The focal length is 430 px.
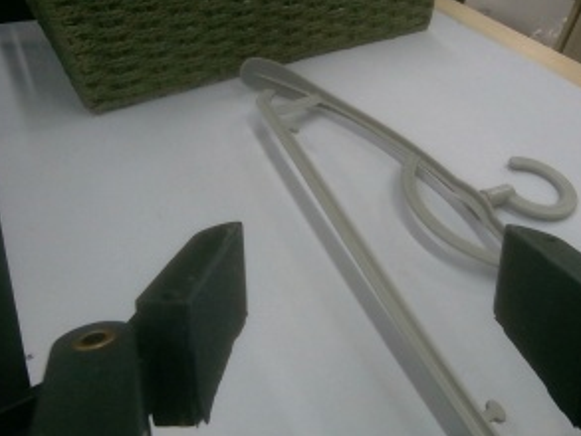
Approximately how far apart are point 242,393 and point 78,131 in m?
0.251

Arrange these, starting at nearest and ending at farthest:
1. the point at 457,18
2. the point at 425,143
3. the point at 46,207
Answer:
the point at 46,207 → the point at 425,143 → the point at 457,18

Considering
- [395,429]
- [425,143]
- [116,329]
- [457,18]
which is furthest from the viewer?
[457,18]

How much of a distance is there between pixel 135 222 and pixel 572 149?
341mm

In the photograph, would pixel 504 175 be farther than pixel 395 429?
Yes

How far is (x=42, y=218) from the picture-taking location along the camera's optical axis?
11.29 inches

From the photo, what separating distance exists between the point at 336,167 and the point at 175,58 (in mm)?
168

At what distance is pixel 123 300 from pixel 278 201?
0.113 metres

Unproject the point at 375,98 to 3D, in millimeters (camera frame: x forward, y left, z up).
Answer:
(388, -78, 109)

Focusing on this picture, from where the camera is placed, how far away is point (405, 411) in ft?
0.648

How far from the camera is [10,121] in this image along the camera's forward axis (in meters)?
0.358

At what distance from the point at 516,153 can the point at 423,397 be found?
0.737 ft

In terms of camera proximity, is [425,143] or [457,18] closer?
[425,143]

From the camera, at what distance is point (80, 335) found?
0.069 m

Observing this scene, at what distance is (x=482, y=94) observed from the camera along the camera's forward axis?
15.48 inches

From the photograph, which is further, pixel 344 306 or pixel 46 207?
pixel 46 207

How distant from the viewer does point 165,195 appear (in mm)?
301

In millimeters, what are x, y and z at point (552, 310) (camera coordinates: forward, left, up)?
(77, -50, -17)

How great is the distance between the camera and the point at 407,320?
0.227 meters

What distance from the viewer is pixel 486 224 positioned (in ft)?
0.893

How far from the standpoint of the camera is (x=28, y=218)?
28.7 cm

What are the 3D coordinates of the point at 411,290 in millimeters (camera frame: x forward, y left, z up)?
(244, -70, -42)

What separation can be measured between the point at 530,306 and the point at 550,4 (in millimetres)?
2341
